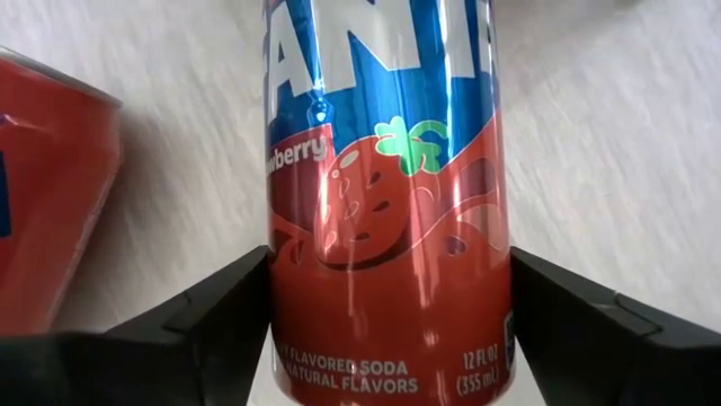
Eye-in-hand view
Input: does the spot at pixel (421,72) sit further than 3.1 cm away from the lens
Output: yes
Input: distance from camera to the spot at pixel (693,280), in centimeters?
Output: It's about 13.0 cm away.
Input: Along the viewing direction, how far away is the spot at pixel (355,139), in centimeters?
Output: Somewhere near 7.5 cm.
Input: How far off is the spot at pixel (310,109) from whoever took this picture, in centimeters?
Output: Roughly 7.9 cm.
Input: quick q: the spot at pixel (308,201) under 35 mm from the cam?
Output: no
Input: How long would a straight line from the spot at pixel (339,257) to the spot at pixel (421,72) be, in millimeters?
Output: It comes to 42 mm.
